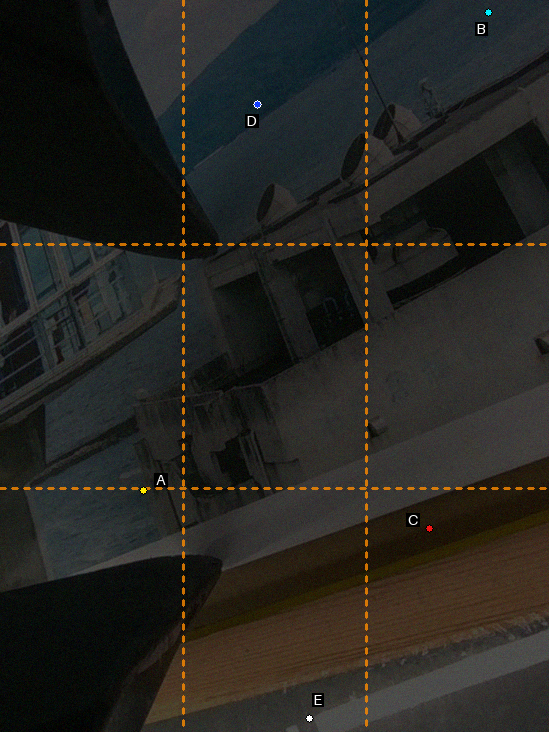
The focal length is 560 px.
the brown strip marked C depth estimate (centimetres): 12.5
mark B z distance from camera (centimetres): 13.3
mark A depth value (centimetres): 16.1
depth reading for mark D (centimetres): 15.8
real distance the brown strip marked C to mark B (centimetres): 12.0
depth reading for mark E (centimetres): 13.4
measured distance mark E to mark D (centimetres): 16.4
